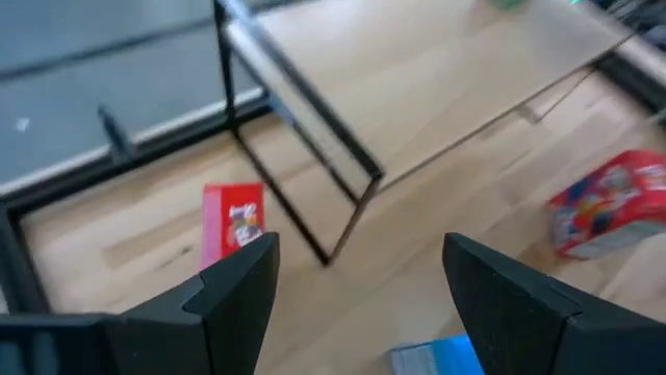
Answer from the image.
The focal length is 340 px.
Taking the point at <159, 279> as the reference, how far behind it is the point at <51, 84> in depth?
~110.7 cm
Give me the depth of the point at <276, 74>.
~26.1 cm
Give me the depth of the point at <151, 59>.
~158.3 cm
